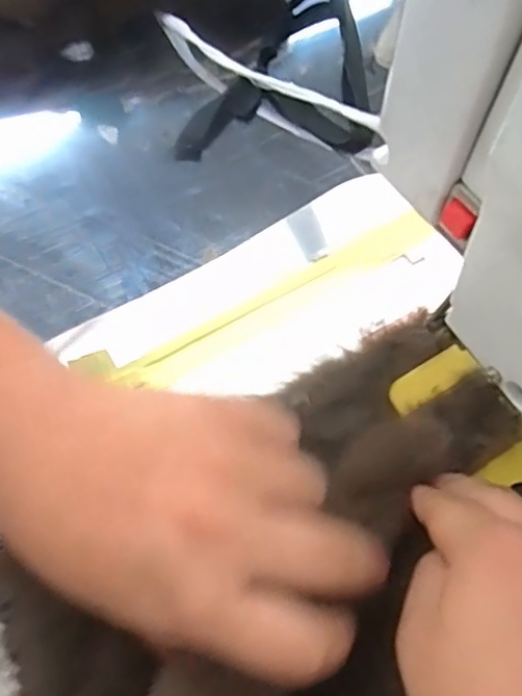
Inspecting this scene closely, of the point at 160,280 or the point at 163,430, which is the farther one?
the point at 160,280

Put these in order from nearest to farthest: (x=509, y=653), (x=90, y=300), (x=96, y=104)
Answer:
(x=509, y=653)
(x=90, y=300)
(x=96, y=104)

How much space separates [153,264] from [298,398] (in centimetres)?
13.0

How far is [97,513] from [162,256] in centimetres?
20.1

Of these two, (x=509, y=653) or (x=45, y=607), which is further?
(x=45, y=607)

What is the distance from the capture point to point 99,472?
0.231 meters

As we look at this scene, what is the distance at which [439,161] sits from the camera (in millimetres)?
228

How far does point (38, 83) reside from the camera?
0.487 meters

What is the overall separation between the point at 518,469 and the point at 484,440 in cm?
2.2

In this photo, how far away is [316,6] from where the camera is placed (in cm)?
49.6

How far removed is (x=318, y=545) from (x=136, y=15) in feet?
1.411

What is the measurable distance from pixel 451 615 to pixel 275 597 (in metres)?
0.063

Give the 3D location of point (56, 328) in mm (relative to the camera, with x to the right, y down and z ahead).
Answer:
(-120, -12, 369)

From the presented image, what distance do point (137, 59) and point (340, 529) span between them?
42.6 centimetres

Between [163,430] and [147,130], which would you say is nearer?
[163,430]

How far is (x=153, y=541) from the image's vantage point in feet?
0.737

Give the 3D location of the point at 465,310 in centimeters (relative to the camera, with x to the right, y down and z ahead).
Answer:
(8.7, -1.6, 26.5)

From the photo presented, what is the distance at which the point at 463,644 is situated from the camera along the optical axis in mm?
223

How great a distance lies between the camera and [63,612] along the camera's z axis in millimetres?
287

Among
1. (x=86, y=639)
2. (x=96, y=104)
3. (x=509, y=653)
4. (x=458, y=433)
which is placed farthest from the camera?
(x=96, y=104)

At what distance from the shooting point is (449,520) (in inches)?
10.08

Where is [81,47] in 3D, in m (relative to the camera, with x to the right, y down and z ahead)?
(-0.140, -0.234, 0.470)

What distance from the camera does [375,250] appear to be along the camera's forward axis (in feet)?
1.291
